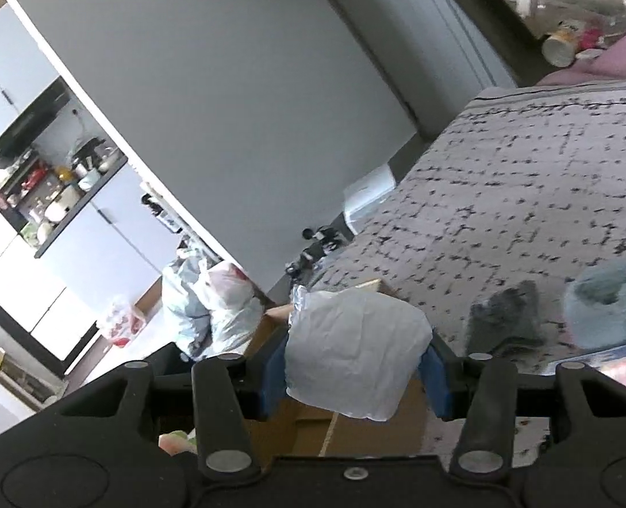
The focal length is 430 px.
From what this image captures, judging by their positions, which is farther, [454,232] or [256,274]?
[256,274]

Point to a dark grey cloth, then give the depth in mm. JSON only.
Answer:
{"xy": [507, 319], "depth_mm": 304}

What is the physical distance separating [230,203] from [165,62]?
0.510 metres

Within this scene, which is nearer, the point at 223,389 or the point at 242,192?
the point at 223,389

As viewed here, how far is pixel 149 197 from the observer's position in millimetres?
1587

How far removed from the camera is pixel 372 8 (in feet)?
4.270

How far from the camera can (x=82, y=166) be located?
230.6 centimetres

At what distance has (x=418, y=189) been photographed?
0.553m

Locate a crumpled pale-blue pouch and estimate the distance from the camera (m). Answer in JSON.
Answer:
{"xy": [355, 353], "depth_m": 0.121}

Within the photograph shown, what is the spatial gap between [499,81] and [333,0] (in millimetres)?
686

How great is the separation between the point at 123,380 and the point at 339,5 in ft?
5.308

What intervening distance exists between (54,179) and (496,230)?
2732mm

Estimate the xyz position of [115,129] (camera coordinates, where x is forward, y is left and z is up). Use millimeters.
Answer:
(1200, 622, 375)

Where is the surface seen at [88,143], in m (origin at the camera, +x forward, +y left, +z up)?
(2.353, 1.410, 0.658)

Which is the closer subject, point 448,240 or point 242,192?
point 448,240

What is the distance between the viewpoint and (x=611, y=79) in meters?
0.456

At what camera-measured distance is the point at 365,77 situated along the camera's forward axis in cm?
152.5

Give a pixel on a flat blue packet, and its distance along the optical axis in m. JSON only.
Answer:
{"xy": [625, 370], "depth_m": 0.169}

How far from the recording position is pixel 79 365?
2605 mm

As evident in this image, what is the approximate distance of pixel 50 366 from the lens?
254.3 cm
